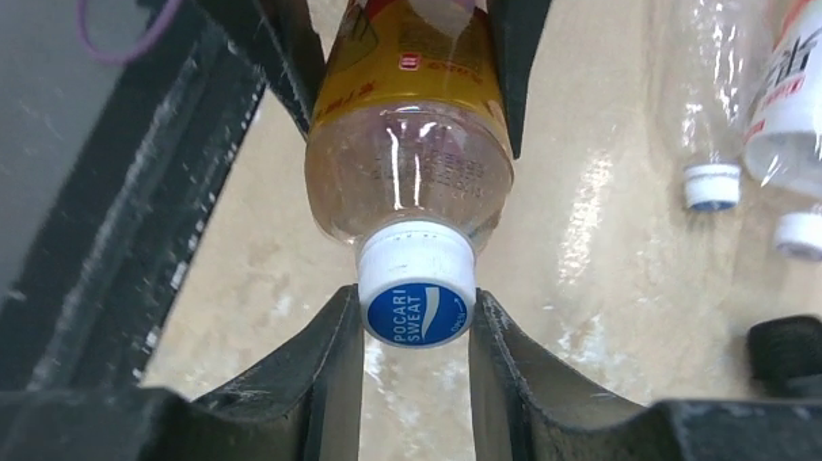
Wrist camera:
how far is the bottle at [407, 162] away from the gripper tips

39 mm.

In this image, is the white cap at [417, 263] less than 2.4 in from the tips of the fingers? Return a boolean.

True

